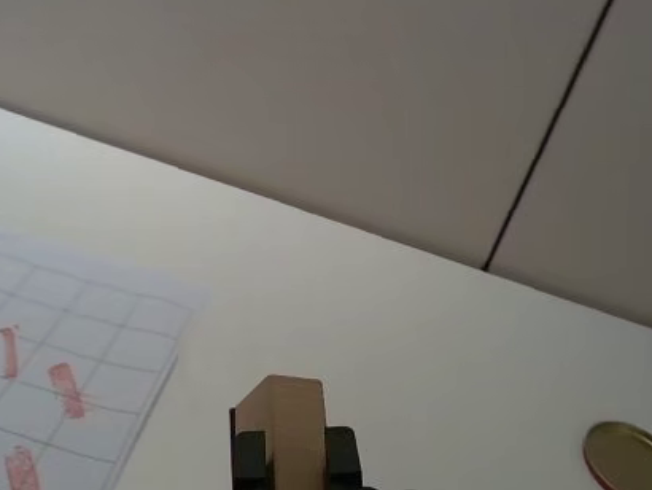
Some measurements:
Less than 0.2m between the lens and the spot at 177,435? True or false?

false

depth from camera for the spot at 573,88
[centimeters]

Looks like 44.2cm.

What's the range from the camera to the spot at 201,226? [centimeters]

It's 48.9cm away.

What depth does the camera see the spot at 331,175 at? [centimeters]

52.3cm.

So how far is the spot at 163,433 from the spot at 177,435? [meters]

0.008m or so.

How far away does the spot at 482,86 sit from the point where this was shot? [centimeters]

Looks like 45.7cm.

